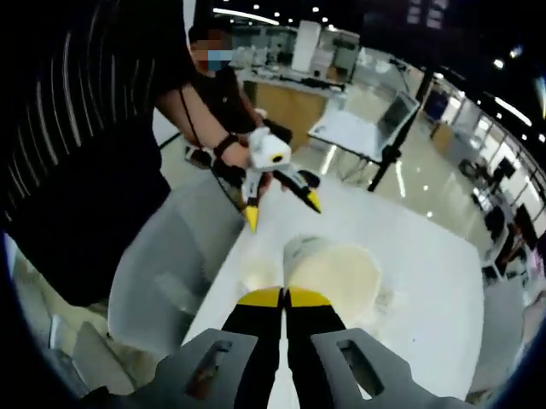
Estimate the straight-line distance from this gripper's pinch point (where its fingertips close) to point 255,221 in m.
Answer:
0.205

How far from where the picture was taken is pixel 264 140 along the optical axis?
325mm

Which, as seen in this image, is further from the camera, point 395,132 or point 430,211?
point 430,211

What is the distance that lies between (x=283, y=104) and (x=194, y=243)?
70.37 inches

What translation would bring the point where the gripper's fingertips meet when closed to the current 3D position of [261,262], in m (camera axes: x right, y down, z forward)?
(-0.062, 0.079, 0.299)

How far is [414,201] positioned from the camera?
200.0 centimetres

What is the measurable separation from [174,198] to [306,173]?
0.426m

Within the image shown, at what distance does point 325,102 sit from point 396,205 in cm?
139.7

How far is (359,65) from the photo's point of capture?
3875 mm

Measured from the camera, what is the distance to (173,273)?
32.4 centimetres

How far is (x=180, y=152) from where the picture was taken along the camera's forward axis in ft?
6.138

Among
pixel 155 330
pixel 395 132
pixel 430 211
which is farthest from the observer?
pixel 430 211

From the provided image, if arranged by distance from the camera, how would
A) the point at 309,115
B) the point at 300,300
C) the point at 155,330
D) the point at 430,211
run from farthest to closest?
the point at 430,211
the point at 309,115
the point at 155,330
the point at 300,300

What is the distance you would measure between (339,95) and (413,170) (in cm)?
198.0

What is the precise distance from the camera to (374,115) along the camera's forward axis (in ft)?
10.543

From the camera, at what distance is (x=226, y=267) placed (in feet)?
1.325

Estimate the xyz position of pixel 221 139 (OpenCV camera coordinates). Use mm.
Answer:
(-136, -152, 369)

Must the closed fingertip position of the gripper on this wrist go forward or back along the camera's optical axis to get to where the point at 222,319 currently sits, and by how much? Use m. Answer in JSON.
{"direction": "forward", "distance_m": 0.199}

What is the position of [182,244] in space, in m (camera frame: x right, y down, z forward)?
(-0.221, 0.084, 0.351)

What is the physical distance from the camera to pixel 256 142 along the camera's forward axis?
0.325 metres

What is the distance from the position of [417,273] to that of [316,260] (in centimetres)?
57.6

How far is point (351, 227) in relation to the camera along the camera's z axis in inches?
20.82

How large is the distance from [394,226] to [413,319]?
33.5cm

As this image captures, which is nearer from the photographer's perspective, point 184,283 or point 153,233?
point 153,233

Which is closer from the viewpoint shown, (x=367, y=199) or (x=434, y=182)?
(x=367, y=199)

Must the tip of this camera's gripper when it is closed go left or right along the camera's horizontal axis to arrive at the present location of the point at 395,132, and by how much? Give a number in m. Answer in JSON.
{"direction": "right", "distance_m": 0.325}

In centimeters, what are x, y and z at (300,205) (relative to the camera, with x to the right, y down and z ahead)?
(5.7, -0.4, 55.2)
